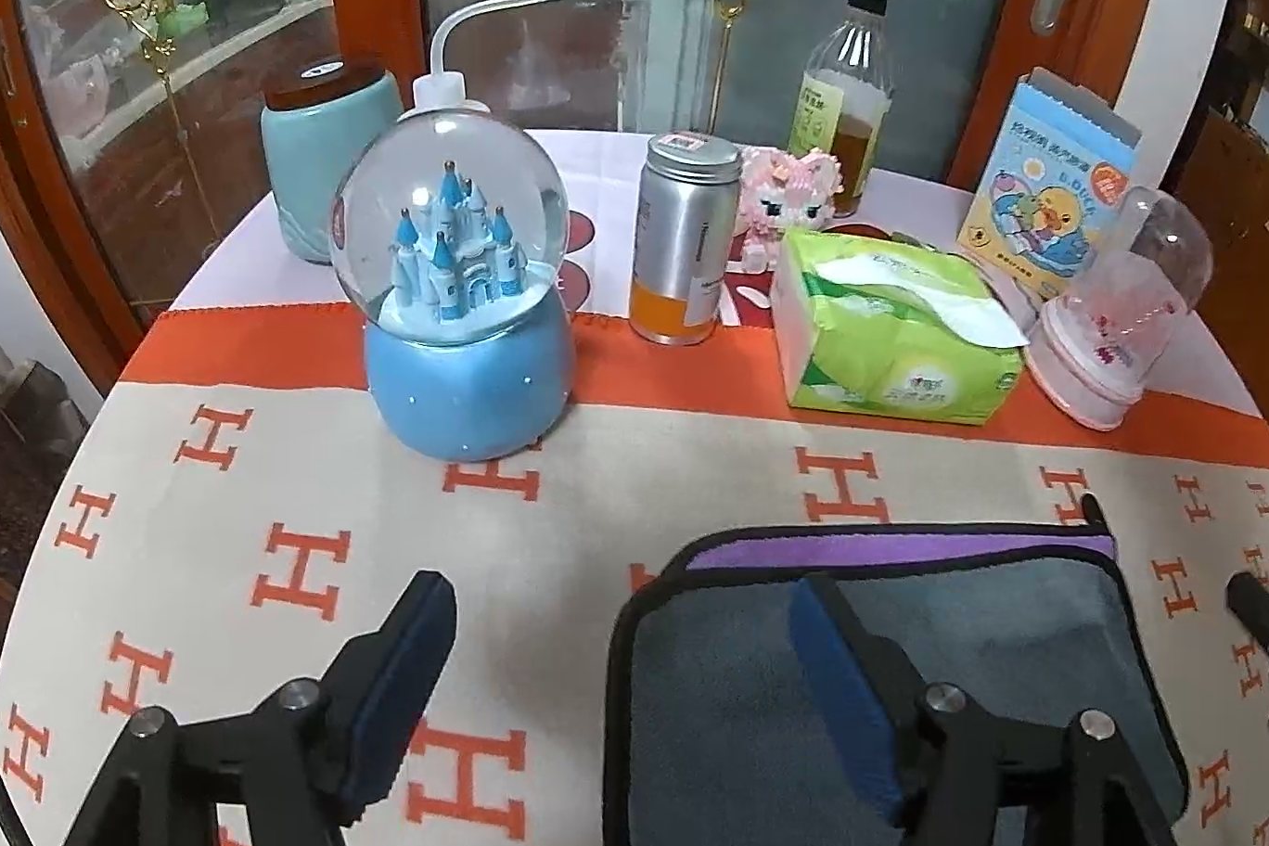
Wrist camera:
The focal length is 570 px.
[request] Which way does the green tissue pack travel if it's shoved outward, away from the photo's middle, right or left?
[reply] right
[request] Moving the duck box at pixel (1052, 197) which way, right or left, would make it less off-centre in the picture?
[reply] left
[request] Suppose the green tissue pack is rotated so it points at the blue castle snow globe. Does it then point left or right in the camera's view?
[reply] left
